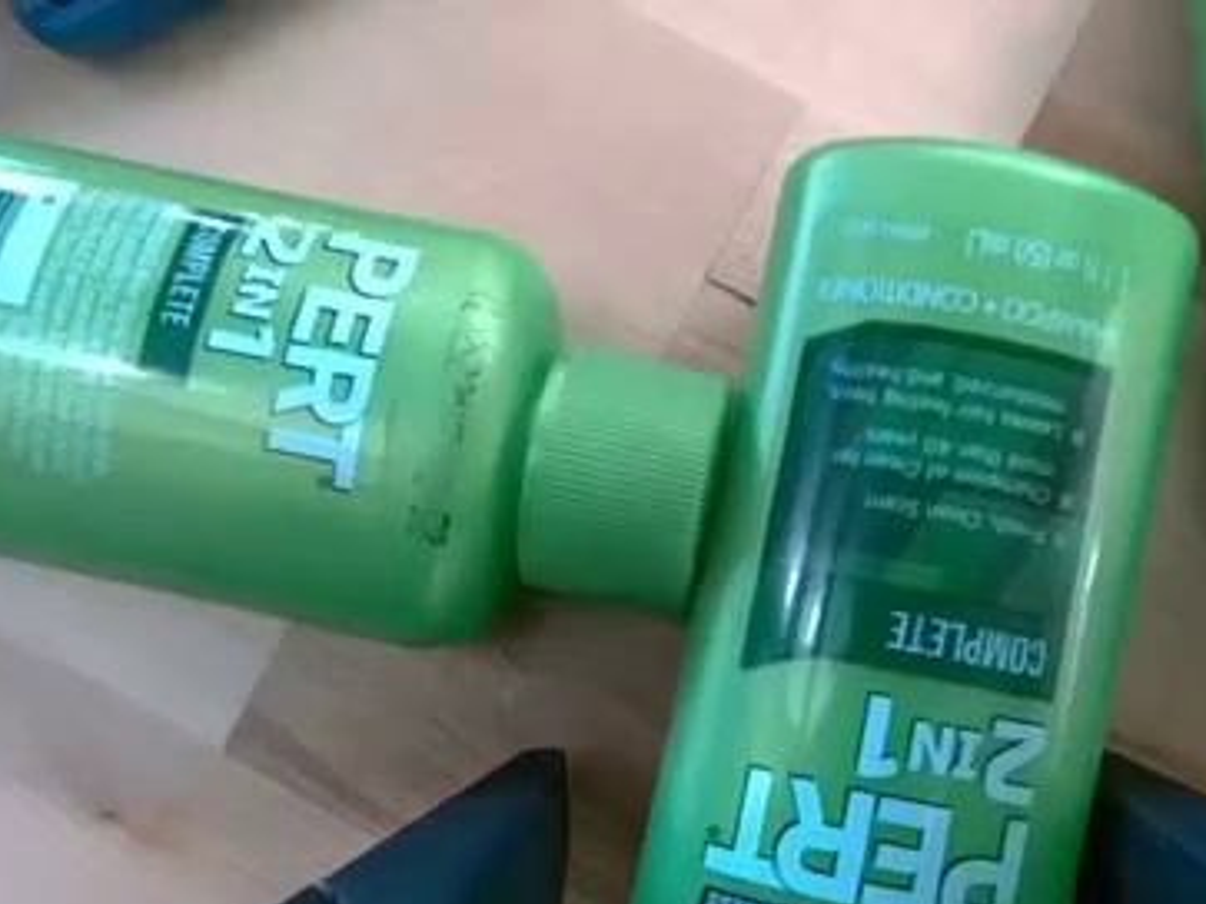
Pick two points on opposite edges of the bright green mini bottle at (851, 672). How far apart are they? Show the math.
Physical span ≈ 3.5 cm
Edges: (692, 639), (1105, 726)
Span in pixels = √((1105 − 692)² + (726 − 639)²) = 422 px
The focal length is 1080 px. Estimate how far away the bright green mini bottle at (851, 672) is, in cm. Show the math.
Distance = focal length × physical span / span in pixels = 1080 × 3.5 / 422 = 9.0 cm
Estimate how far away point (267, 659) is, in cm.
11.2
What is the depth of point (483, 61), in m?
0.116
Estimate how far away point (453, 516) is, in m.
0.089
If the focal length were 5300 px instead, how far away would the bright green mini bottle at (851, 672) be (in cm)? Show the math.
Distance = focal length × physical span / span in pixels = 5300 × 3.5 / 422 = 44.0 cm
